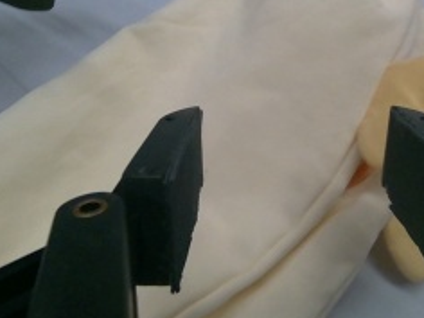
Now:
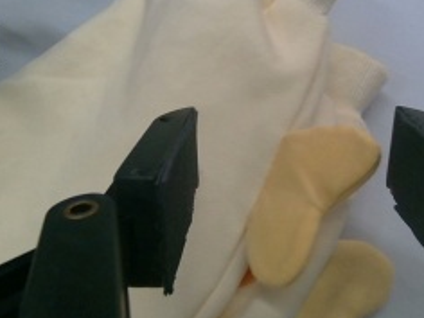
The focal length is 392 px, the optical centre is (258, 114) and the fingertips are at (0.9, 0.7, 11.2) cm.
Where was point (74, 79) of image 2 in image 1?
[193, 27]
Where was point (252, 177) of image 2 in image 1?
[360, 99]
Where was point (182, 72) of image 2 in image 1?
[299, 15]
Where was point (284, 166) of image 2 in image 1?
[390, 87]
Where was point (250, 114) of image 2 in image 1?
[358, 48]
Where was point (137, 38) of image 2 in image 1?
out of view
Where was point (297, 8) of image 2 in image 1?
out of view
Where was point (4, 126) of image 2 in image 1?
[133, 63]
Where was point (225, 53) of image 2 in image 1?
[336, 0]
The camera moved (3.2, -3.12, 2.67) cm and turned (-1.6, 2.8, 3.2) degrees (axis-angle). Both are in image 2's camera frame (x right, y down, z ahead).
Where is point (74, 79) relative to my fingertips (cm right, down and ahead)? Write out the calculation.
Match in image 1: (193, 27)
Lens distortion: small
Without the rotation = (193, 27) rotated by (1.6, -2.8, -3.2) degrees = (167, 19)
Disparity in x = 167 - 74 = 93 px
Pixels from centre = 167 - 258 = -91 px
Depth = (focal length · move right - pixels from centre · move ahead) / disparity = (392 · 3.2 - (-91) · 2.67) / 93 = (1254.4 - (-242.97)) / 93 = 1497.37 / 93 = 16.1 cm
Right of the camera = (x - centre x) · depth / focal length = (74 - 258) · 16.1 / 392 = -7.6 cm
Down from the camera = (y - centre y) · depth / focal length = (79 - 114) · 16.1 / 392 = -1.4 cm
Offset = (right, down, depth) - fingertips = (-7.6, -1.4, 16.1) - (0.9, 0.7, 11.2) = (-8.5, -2.1, 4.9) cm
Would the fingertips close on that exact spot? no
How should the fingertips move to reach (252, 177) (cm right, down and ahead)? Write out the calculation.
Match in image 1: (360, 99)
Lens distortion: small
Without the rotation = (360, 99) rotated by (1.6, -2.8, -3.2) degrees = (339, 83)
Disparity in y = 83 - 177 = -94 px
Pixels from centre = 83 - 114 = -31 px
Depth = (focal length · move down - pixels from centre · move ahead) / disparity = (392 · (-3.12) - (-31) · 2.67) / (-94) = (-1223.04 - (-82.77)) / (-94) = -1140.27 / (-94) = 12.1 cm
Right of the camera = (x - centre x) · depth / focal length = (252 - 258) · 12.1 / 392 = -0.2 cm
Down from the camera = (y - centre y) · depth / focal length = (177 - 114) · 12.1 / 392 = 1.9 cm
Offset = (right, down, depth) - fingertips = (-0.2, 1.9, 12.1) - (0.9, 0.7, 11.2) = (-1.1, 1.2, 0.9) cm
Would the fingertips close on that exact spot? maybe
